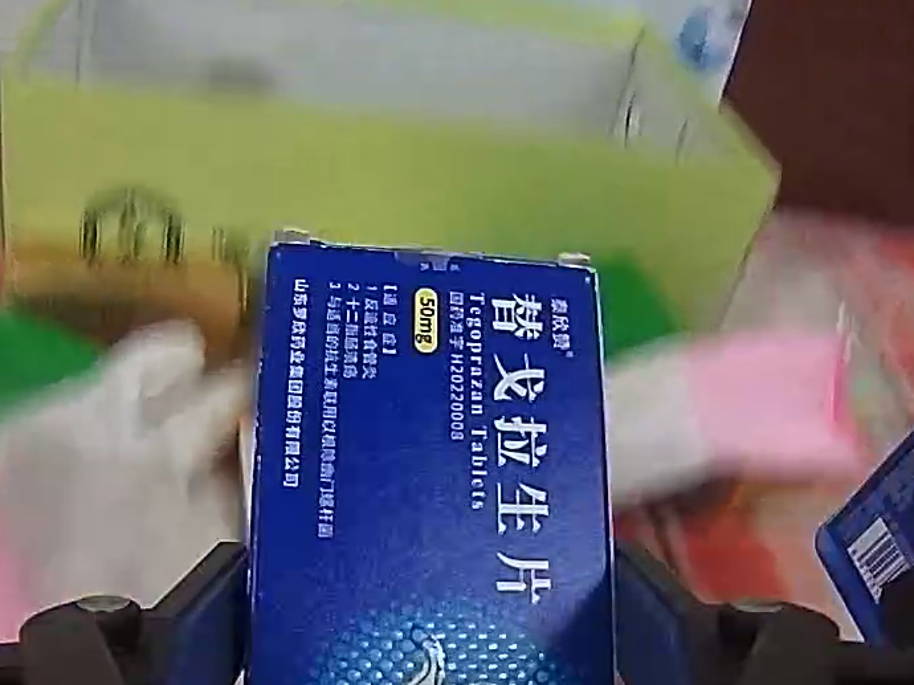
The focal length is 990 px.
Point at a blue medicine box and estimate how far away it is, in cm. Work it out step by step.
Location: (431, 510)
Edges: (252, 536), (609, 547)
Size in the image = sqrt((609 - 252)^2 + (547 - 536)^2) = 357 px
Actual size ≈ 4.7 cm
Distance from the camera = focal length * actual size / size in the image = 990 * 4.7 / 357 = 13.0 cm
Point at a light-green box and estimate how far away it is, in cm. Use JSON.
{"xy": [188, 104], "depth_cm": 29.8}
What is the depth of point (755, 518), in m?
0.336
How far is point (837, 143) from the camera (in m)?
0.531
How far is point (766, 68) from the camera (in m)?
0.496
